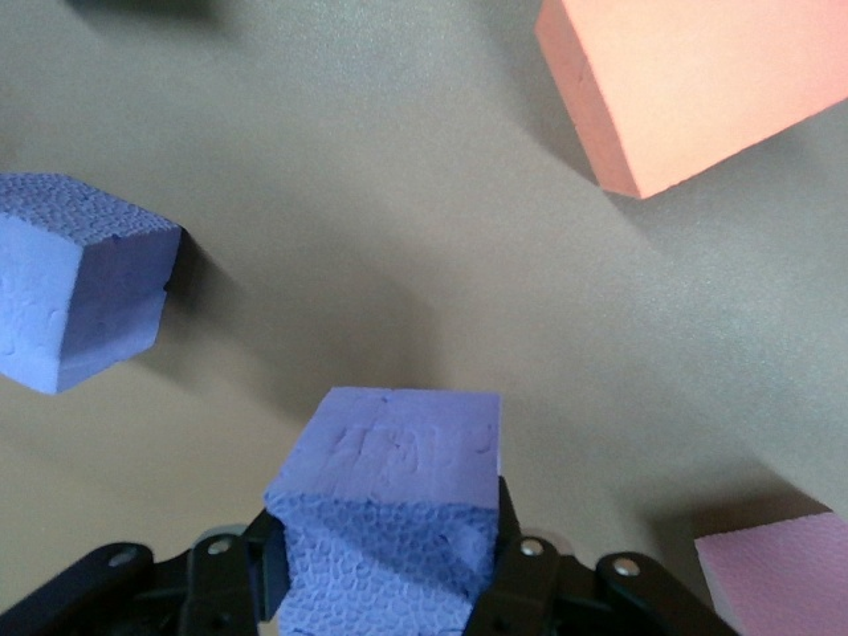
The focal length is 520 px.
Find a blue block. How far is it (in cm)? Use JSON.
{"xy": [86, 257], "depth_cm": 16.7}
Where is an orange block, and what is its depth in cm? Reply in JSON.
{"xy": [672, 85], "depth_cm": 12.9}
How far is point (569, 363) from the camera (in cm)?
21.6
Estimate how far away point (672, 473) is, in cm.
22.5
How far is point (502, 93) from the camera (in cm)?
18.8
